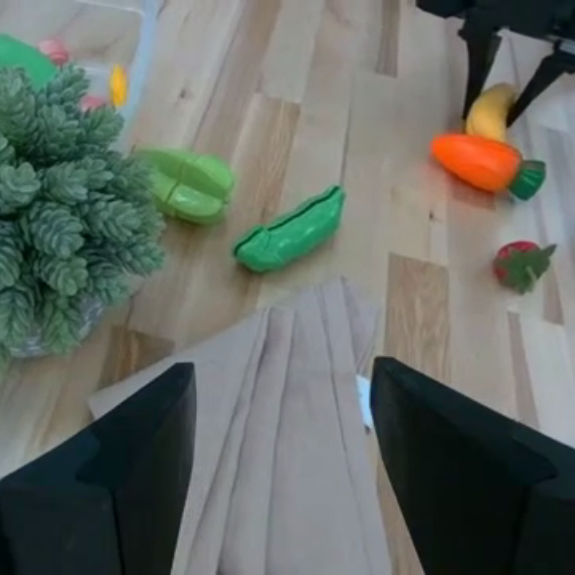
Operator: Would it be a mistake to describe the strawberry at pixel (521,257) as being to the right of the pepper at pixel (283,240) in this photo?
Robot: no
Operator: Pushing the pepper at pixel (283,240) away from the strawberry at pixel (521,257): right or left, camera view?
Robot: left
